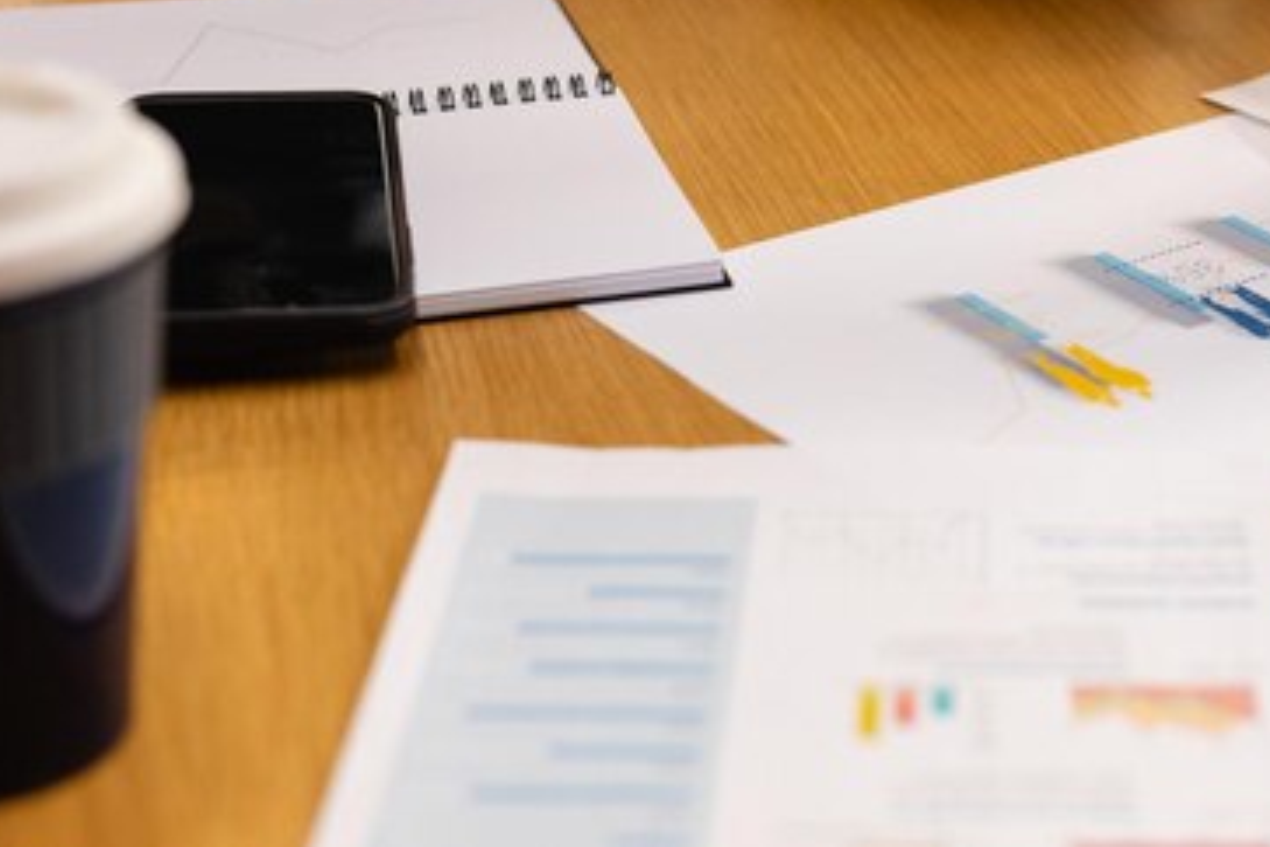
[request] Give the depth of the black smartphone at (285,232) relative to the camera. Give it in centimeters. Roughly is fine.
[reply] Approximately 107 centimeters
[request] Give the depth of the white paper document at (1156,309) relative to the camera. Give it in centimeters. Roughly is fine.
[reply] Approximately 110 centimeters
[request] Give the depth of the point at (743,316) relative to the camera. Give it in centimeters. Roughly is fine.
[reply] Approximately 109 centimeters
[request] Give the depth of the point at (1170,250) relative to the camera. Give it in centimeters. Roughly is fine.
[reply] Approximately 114 centimeters
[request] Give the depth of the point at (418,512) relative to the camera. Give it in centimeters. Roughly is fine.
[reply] Approximately 99 centimeters
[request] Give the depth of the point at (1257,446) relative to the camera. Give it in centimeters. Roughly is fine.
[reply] Approximately 103 centimeters
